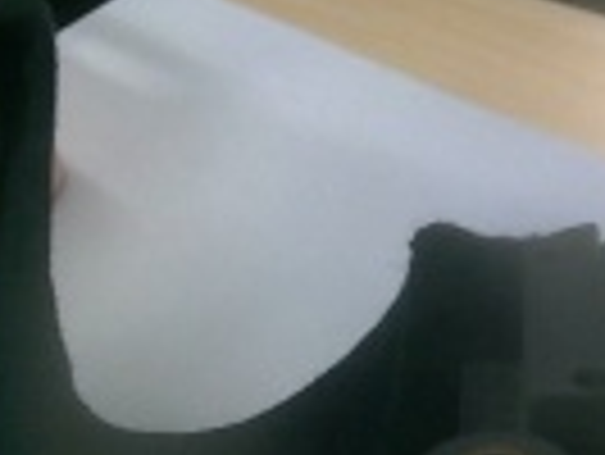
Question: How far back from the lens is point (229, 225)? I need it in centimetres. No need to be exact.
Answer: 39

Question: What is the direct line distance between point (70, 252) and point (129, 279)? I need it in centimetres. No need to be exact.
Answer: 4

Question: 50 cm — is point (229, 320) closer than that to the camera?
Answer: yes

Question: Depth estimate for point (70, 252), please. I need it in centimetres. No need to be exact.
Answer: 41

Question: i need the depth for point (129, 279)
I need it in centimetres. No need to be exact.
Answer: 38

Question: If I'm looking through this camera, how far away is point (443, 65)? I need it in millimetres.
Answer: 461

